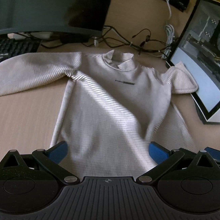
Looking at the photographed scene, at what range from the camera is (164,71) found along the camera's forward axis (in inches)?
19.58

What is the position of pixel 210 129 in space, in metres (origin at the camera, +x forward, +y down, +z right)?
(0.339, 0.069, 0.358)

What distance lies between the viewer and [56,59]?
0.287m

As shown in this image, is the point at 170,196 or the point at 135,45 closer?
the point at 170,196

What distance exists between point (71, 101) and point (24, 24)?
269mm

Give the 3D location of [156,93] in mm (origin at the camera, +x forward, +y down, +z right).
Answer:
(332, -45, 128)

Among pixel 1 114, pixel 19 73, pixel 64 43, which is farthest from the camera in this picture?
pixel 64 43

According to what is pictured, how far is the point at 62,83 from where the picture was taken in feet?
0.872

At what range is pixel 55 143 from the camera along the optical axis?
0.173m

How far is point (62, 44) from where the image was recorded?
0.386m

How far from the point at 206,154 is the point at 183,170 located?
3.2 cm

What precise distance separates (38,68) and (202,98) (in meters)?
0.496

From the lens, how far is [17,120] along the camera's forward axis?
17.8 centimetres

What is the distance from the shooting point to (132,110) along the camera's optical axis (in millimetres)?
260

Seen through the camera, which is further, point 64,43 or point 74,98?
point 64,43

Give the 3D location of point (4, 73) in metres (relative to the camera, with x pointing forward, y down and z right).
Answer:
(0.204, -0.086, -0.242)

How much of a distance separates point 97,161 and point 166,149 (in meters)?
0.110

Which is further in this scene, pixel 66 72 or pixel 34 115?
pixel 66 72

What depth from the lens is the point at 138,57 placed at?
1.612 feet

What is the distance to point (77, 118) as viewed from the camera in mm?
218

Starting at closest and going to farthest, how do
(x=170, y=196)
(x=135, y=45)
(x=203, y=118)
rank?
(x=170, y=196) < (x=203, y=118) < (x=135, y=45)

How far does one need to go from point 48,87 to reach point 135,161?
0.229 metres

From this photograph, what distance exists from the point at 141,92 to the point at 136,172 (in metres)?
0.206
